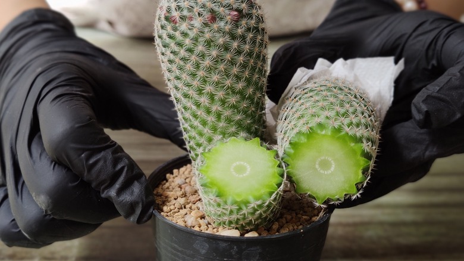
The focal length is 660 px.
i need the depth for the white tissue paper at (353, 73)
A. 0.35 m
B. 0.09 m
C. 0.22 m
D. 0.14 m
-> A.
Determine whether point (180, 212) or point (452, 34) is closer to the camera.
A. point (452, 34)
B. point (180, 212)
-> B.
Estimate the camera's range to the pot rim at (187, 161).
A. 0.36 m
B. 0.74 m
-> A.
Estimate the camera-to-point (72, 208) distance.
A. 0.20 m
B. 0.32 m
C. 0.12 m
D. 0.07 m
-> B.
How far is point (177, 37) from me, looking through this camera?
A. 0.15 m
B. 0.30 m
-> B.
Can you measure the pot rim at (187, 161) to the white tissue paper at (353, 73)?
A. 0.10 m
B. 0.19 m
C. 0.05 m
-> A.
